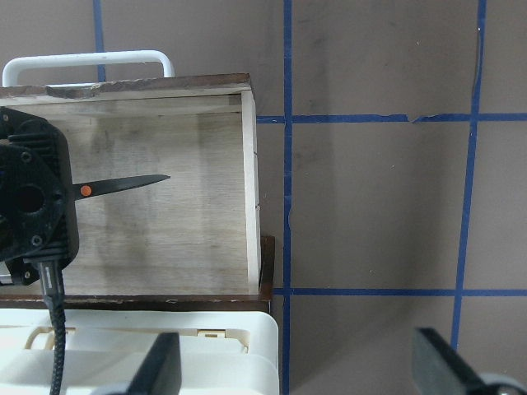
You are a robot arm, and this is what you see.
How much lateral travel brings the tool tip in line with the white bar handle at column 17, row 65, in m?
0.252 meters left, approximately.
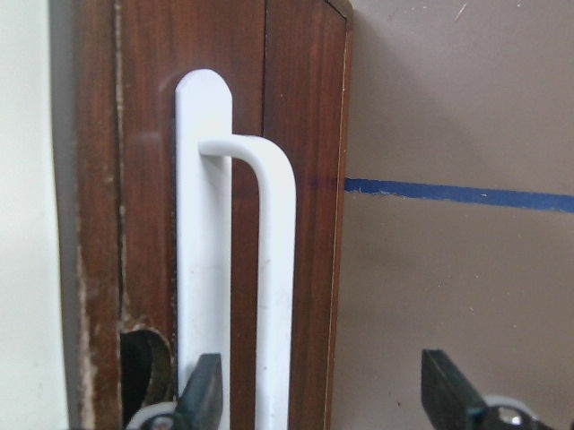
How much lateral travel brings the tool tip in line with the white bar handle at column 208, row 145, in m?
0.038 meters left, approximately.
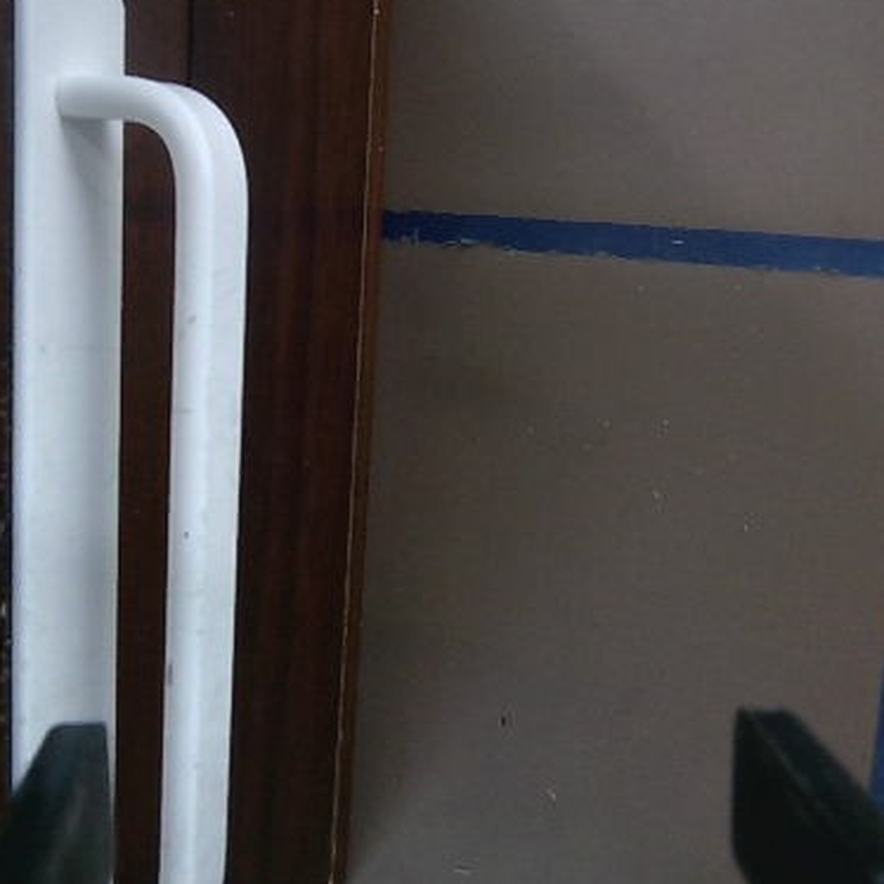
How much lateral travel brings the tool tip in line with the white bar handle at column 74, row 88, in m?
0.056 meters left, approximately.
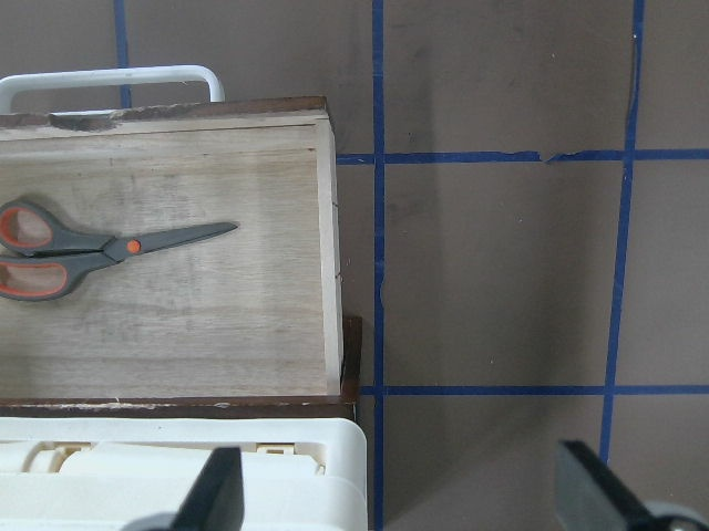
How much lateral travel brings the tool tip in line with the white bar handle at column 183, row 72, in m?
0.135 meters left, approximately.
